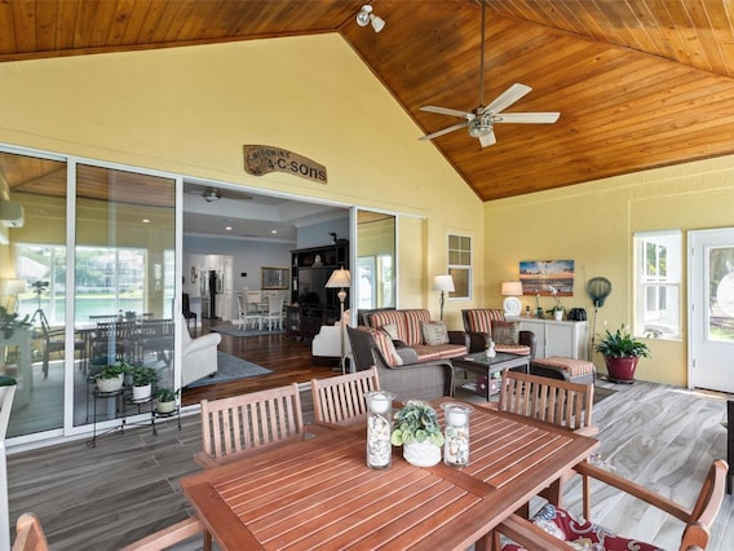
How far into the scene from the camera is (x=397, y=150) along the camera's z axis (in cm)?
609

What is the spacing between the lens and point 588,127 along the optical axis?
16.8 feet

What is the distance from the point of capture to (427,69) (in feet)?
17.4

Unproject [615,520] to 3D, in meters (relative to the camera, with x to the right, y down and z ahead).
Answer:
(1.49, 1.47, 2.26)

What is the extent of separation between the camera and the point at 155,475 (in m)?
2.68

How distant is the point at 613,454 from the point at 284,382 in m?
3.72

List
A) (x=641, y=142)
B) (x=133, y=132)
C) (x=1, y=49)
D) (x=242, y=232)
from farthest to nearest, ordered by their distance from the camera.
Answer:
(x=242, y=232) → (x=641, y=142) → (x=133, y=132) → (x=1, y=49)

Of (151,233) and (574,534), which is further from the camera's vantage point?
(151,233)

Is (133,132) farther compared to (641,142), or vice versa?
(641,142)

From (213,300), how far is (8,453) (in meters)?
9.55

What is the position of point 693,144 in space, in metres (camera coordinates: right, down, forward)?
(4.18, -1.68, 4.87)

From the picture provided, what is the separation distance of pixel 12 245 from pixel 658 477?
5.41 m

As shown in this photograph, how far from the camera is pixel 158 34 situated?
3.56 m

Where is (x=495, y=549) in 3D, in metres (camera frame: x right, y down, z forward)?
(0.43, 0.92, 1.26)

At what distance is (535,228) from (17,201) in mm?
7037

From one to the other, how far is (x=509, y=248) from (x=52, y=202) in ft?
22.1

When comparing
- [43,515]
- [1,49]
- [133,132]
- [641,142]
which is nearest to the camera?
[43,515]

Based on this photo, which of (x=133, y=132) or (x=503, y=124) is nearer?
(x=133, y=132)

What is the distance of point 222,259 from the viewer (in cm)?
1179

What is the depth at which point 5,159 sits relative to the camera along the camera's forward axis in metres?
3.06

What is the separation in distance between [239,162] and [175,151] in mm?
689

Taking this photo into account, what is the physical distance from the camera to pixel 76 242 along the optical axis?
3.33 meters

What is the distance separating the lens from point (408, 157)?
626 centimetres
